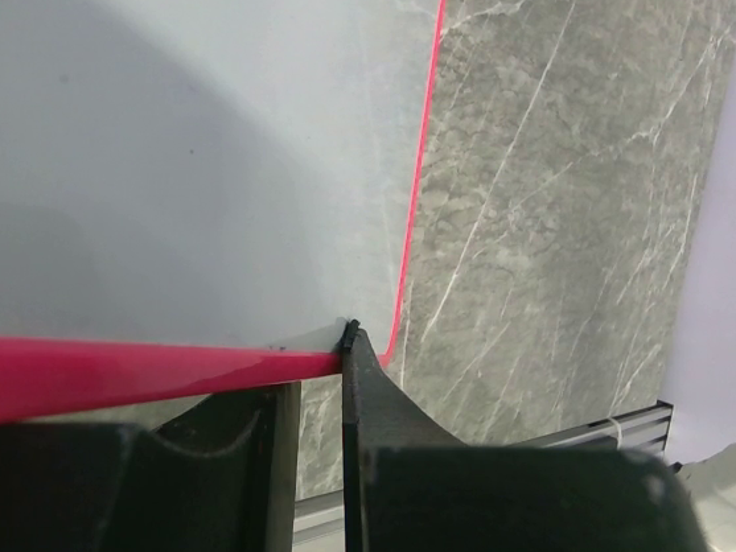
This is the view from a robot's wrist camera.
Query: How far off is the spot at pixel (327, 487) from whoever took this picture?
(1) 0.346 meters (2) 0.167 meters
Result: 1
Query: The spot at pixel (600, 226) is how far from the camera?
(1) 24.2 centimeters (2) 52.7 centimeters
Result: 2
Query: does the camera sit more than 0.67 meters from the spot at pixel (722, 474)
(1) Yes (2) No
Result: 2
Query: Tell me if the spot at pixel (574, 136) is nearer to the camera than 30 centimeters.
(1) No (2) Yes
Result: 1
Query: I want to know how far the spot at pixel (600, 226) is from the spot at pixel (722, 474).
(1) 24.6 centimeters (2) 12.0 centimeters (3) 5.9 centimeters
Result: 1
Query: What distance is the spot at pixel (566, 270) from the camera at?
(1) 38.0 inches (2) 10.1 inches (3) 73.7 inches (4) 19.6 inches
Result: 4
